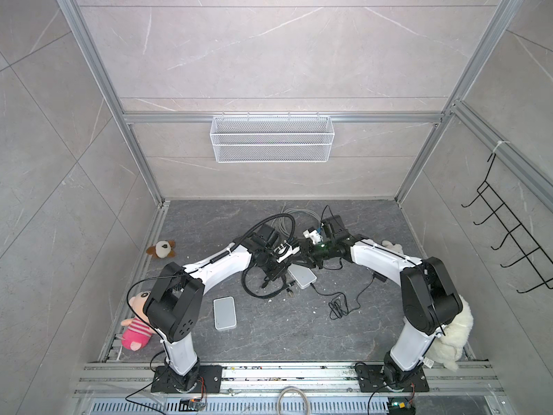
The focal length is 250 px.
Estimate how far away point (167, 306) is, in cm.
48.7
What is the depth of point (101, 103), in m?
0.86
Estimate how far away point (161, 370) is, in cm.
76.0
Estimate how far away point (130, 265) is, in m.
1.05
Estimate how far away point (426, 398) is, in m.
0.72
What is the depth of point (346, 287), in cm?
94.9
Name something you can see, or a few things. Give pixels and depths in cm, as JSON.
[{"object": "black wire hook rack", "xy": [487, 193], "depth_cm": 78.7}, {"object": "brown white plush toy", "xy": [162, 249], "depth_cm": 101.9}, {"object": "white wire mesh basket", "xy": [248, 132], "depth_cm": 94.2}]
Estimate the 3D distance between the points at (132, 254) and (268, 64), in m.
0.90
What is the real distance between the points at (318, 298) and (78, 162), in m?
0.89
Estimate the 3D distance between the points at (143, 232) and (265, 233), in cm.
72.5
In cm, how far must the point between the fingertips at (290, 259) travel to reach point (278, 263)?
10.2
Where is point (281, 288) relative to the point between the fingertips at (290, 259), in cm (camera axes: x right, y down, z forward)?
-2.9, 11.5, 4.3
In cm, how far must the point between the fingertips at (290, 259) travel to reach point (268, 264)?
14.7
